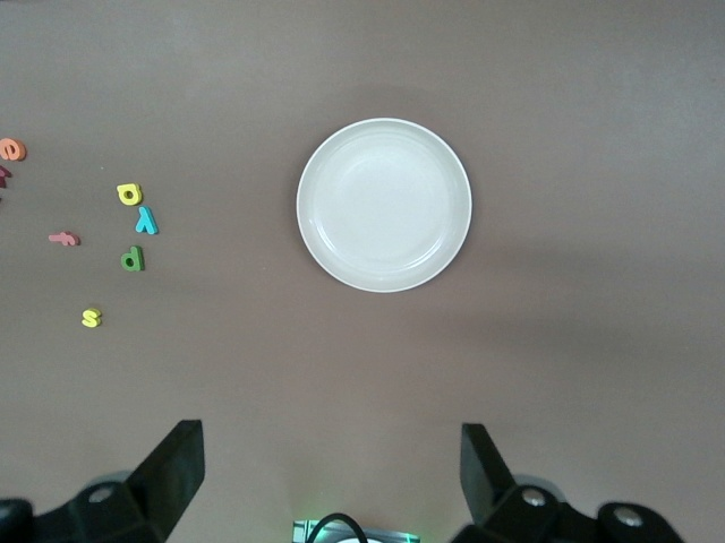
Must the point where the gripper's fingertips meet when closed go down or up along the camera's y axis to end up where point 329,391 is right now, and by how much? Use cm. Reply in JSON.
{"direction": "down", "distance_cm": 10.5}

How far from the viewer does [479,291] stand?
0.549 meters

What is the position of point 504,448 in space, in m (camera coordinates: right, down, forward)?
(0.197, 0.249, 0.618)

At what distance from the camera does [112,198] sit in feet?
1.763

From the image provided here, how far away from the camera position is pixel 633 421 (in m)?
0.593

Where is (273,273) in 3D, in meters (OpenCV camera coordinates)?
(-0.116, 0.000, 0.557)

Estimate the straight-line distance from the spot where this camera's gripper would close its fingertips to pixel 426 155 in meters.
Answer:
0.388

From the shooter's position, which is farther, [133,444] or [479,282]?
[133,444]

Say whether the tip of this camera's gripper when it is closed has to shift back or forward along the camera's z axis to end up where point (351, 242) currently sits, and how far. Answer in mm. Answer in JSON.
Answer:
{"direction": "forward", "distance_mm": 369}

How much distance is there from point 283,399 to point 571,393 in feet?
1.289

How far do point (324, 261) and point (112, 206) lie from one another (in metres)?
0.274

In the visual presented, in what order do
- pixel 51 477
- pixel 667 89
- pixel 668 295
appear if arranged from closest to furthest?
pixel 667 89, pixel 668 295, pixel 51 477

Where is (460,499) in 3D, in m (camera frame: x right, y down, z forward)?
(0.142, 0.339, 0.651)

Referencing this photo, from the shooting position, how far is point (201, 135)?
0.509 m

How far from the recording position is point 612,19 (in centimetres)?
45.2

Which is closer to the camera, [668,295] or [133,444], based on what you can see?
[668,295]

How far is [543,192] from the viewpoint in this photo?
0.508 metres

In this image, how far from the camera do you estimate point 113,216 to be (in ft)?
1.787

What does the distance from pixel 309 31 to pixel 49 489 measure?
2.557 feet

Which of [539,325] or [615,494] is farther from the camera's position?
[615,494]

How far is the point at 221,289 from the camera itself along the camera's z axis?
56.8 cm

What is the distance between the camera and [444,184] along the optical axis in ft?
1.640

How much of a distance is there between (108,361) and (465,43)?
614 mm

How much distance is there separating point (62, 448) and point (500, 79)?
0.797 m

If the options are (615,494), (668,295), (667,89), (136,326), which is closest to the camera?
(667,89)

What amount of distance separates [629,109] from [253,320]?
0.511 m

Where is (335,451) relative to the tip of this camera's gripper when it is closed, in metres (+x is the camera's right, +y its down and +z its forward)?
(-0.032, 0.201, 0.473)
